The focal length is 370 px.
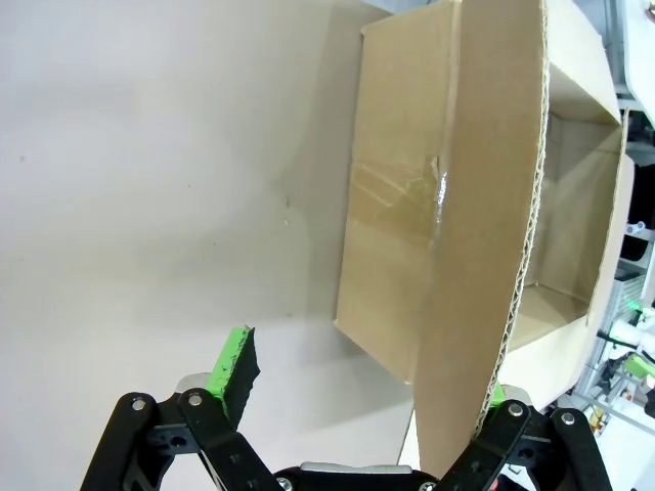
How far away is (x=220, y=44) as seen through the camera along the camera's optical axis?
218 mm

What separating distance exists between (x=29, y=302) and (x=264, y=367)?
19.7 centimetres

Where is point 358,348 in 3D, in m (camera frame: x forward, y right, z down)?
(0.349, 0.030, 0.094)

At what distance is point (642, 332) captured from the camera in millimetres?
1237

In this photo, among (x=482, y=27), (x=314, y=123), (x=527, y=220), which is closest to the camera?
(x=527, y=220)

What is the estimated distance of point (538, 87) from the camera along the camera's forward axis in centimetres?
9.2

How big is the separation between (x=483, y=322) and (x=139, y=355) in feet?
0.782

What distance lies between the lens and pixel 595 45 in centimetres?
27.9

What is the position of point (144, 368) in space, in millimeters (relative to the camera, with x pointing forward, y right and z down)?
(250, -140, 90)

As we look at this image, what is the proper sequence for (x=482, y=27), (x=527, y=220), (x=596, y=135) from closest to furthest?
(x=527, y=220)
(x=482, y=27)
(x=596, y=135)

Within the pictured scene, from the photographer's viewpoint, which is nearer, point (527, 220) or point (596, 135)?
point (527, 220)

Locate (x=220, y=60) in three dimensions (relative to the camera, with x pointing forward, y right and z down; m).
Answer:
(0.222, -0.073, -0.129)

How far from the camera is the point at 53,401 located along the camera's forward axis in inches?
8.52

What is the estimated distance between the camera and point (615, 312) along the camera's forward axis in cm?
129.0

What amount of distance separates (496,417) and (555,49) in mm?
291

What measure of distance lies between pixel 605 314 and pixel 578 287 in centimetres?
129.9

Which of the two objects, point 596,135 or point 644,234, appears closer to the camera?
point 596,135

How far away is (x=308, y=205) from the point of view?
0.930 feet

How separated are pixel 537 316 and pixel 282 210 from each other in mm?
307

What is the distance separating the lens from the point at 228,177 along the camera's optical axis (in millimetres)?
248

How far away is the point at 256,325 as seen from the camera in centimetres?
28.9

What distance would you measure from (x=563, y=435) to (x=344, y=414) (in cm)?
31.8

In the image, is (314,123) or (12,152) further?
(314,123)
